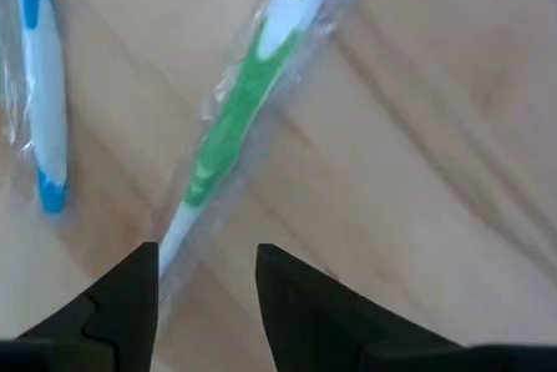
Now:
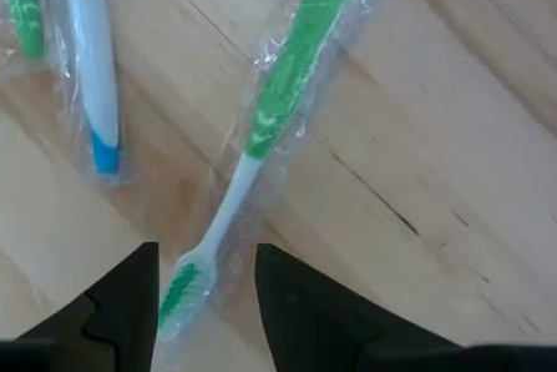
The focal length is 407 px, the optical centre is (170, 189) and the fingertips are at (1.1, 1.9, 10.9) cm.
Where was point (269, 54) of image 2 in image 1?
[209, 113]
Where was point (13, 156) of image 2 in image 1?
out of view
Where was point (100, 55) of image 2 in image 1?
[52, 100]
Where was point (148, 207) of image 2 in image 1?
[91, 245]
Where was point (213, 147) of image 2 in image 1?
[155, 192]
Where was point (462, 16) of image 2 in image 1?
[389, 89]
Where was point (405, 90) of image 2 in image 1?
[334, 153]
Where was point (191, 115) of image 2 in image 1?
[137, 158]
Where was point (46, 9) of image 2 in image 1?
[2, 51]
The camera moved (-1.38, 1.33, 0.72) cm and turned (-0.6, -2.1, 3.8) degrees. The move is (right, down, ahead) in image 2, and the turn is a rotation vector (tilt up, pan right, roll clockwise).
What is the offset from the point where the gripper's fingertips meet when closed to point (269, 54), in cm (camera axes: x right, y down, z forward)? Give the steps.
Match in image 1: (209, 113)
Lens distortion: small
Without the rotation = (209, 113) rotated by (0.6, 2.1, -3.8) degrees = (219, 105)
Disparity in y = 105 - 54 = 51 px
Pixels from centre = 105 - 189 = -84 px
Depth = (focal length × move down - pixels from centre × move ahead) / disparity = (407 × 1.33 - (-84) × 0.72) / 51 = (541.31 - (-60.48)) / 51 = 601.79 / 51 = 11.8 cm
Right of the camera = (x - centre x) × depth / focal length = (269 - 170) × 11.8 / 407 = 2.9 cm
Down from the camera = (y - centre y) × depth / focal length = (54 - 189) × 11.8 / 407 = -3.9 cm
Offset = (right, down, depth) - fingertips = (2.9, -3.9, 11.8) - (1.1, 1.9, 10.9) = (1.8, -5.8, 0.9) cm
Is that point where the fingertips would close? no
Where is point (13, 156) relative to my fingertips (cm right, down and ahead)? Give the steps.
Match in image 1: out of view, so can't triangulate
Estimated depth ≈ 14.3 cm
Right of the camera = (x - centre x) × depth / focal length = (13 - 170) × 14.3 / 407 = -5.5 cm
Down from the camera = (y - centre y) × depth / focal length = (156 - 189) × 14.3 / 407 = -1.2 cm
Offset = (right, down, depth) - fingertips = (-5.5, -1.2, 14.3) - (1.1, 1.9, 10.9) = (-6.6, -3.1, 3.4) cm
Is that point where the fingertips would close? no
